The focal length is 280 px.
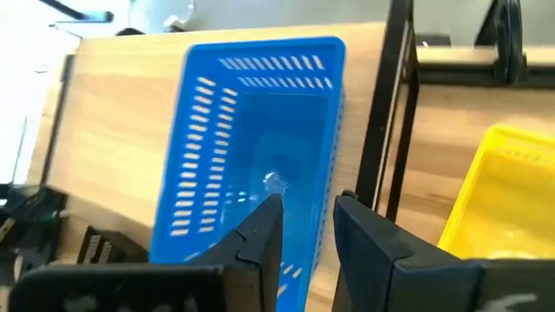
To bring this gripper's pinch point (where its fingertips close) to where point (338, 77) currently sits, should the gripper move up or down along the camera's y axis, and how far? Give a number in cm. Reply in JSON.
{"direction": "up", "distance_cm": 6.1}

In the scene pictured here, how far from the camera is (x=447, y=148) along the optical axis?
29.6 centimetres

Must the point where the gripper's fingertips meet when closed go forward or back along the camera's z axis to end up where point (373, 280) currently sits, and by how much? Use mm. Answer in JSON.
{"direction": "back", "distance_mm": 38}

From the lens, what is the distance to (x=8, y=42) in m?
1.025

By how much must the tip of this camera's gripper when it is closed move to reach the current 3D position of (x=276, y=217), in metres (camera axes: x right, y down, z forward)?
(-0.012, -0.001, -0.027)

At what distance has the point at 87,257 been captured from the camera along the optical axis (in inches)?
18.81

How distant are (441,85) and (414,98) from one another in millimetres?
30

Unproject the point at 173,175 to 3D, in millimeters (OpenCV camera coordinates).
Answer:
(-77, 13, 197)

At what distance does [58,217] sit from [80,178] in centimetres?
34.4

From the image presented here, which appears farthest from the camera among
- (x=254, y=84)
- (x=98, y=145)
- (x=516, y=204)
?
(x=98, y=145)

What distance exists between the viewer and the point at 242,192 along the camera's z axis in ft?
0.749

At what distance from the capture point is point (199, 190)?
0.217 metres

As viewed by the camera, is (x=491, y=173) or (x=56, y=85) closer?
(x=491, y=173)

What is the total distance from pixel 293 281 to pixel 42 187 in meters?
0.665

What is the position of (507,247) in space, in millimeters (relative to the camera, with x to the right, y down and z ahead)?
(216, 87, 266)

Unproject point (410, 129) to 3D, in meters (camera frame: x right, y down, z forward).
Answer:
(0.143, -0.031, 0.312)

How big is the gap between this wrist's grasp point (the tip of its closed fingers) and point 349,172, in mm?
90

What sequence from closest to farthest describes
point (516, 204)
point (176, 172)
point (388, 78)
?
point (388, 78)
point (176, 172)
point (516, 204)

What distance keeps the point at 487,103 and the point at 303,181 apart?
223 mm

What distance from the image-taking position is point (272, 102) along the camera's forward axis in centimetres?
22.2

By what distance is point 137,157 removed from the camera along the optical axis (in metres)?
0.287

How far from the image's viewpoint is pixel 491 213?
0.898 ft

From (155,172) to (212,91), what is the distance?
0.112m

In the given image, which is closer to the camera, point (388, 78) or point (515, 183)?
point (388, 78)

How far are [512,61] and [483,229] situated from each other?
0.532 ft

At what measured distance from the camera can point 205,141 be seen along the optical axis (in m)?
0.216

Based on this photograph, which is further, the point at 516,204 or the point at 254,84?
the point at 516,204
